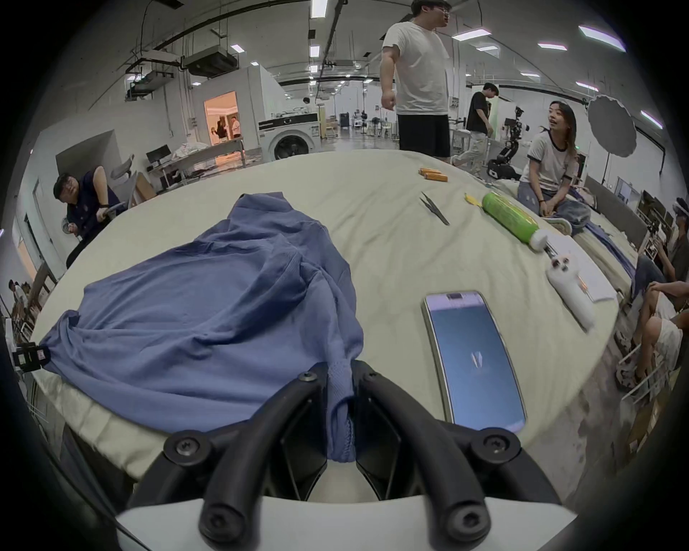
Of point 292,213 and point 444,397, the one farther from the camera is point 292,213.
The segment joining point 292,213 and point 207,260 has a length of 155 millimetres.
Measured from the camera, point 207,260 sits behind point 385,396 by 135 millimetres.
With point 192,339 set to zero depth, point 286,150 sits at 1657 millimetres.
The range from the camera to point 392,354 is 168 millimetres.
As the crow flies, point 192,339 to point 286,150 is 2176 millimetres.
